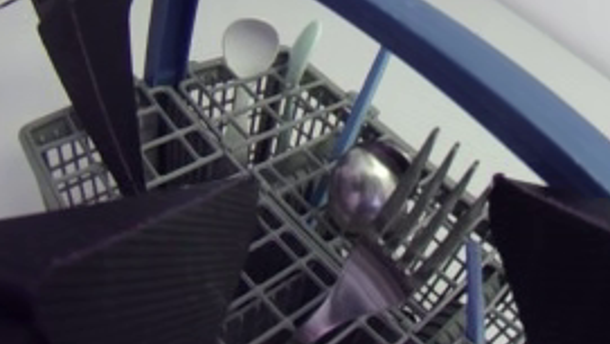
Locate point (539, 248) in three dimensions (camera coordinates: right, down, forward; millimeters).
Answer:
(41, 15, 85)

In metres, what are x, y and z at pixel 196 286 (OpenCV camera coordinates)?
(-0.019, 0.021, 0.089)

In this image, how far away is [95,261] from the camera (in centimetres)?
5.8

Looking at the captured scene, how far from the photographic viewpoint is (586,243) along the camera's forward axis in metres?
0.069

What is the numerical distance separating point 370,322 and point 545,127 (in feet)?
0.326

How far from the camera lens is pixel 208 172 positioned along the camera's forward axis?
0.204m

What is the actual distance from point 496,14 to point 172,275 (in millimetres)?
669

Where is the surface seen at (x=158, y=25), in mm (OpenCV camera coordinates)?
(-60, -56, 195)

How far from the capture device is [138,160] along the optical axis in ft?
0.543

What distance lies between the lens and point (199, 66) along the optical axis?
0.230 m

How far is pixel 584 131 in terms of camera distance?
0.095 metres

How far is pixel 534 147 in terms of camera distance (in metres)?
0.092

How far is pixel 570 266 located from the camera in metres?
0.074

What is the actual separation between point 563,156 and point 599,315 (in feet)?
0.115

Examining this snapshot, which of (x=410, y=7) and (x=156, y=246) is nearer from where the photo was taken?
(x=156, y=246)

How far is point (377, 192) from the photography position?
0.172m

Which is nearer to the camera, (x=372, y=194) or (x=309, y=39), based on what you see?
(x=372, y=194)

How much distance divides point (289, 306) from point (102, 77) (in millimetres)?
97

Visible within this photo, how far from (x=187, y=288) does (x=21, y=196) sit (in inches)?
10.81

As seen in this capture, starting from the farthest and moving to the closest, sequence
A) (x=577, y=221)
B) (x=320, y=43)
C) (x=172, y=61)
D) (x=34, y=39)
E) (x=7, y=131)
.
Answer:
(x=320, y=43)
(x=34, y=39)
(x=7, y=131)
(x=172, y=61)
(x=577, y=221)

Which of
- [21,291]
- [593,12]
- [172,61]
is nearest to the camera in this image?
[21,291]

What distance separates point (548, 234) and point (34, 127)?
0.194 meters

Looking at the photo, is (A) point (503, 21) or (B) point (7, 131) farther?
(A) point (503, 21)
